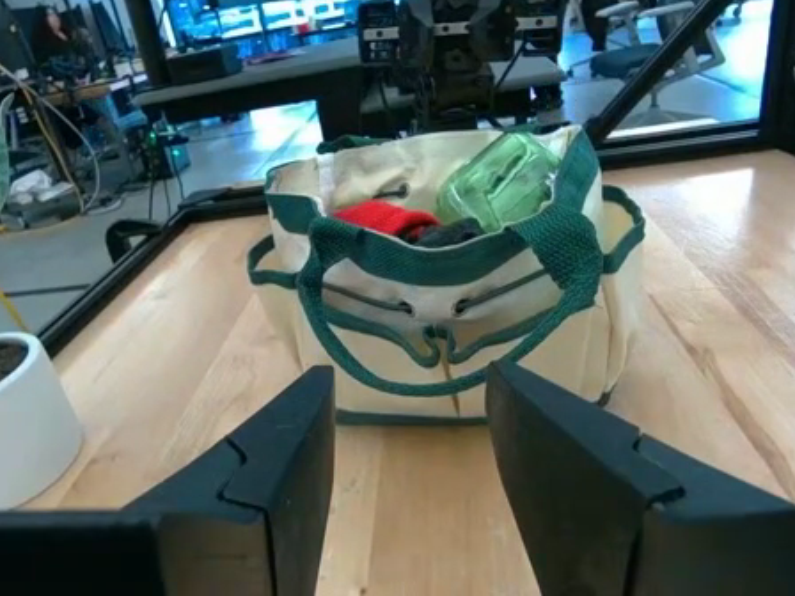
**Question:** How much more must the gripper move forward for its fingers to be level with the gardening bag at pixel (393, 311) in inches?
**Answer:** 5.6 in

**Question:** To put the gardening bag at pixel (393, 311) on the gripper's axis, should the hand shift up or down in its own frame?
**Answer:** down

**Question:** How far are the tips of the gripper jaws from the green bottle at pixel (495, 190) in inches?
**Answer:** 8.3 in

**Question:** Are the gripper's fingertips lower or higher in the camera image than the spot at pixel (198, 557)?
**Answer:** higher

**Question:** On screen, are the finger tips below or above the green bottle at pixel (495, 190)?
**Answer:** below

